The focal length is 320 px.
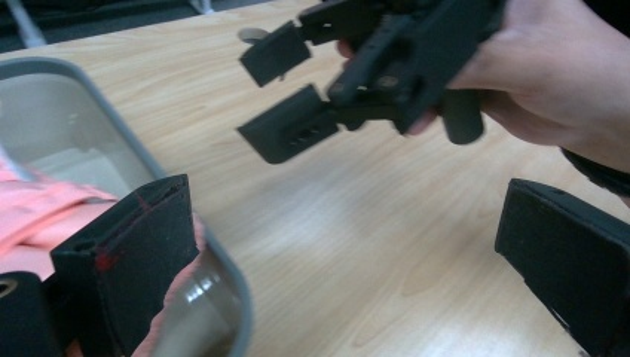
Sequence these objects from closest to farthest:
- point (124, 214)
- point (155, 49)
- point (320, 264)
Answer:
point (124, 214), point (320, 264), point (155, 49)

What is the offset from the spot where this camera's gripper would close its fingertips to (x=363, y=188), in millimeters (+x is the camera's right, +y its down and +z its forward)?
(40, 4, 213)

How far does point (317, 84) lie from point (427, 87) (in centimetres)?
31.4

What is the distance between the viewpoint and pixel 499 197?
0.35m

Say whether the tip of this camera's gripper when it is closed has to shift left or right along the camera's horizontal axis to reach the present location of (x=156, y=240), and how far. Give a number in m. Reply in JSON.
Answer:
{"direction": "left", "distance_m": 0.046}

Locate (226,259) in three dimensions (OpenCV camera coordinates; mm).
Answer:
(-44, 41, 163)

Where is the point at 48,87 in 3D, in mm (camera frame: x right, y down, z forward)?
(-205, -70, 246)

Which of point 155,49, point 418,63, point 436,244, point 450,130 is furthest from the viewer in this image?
point 155,49

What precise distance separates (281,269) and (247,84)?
244mm

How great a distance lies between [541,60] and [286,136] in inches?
4.50

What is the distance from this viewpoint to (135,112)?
0.34 metres

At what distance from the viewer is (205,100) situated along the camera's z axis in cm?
36.9

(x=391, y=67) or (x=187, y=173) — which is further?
(x=187, y=173)

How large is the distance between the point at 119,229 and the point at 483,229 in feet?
1.08

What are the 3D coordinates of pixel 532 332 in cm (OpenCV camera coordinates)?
(17.8, 12.5, 25.8)

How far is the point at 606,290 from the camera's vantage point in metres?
0.06

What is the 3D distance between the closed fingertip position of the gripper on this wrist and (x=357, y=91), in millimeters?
42

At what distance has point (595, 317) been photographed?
65 mm

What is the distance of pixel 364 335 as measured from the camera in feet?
0.77

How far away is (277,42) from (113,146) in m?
0.17

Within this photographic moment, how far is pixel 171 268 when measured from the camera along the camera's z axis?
79 millimetres

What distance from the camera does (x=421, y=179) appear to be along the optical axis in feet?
1.13

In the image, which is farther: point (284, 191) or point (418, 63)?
point (284, 191)

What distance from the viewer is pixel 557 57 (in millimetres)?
137

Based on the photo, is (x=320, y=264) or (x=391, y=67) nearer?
(x=391, y=67)

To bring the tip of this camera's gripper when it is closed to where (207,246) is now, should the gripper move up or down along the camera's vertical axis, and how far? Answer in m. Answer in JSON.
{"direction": "down", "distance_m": 0.029}

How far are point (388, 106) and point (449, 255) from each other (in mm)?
224
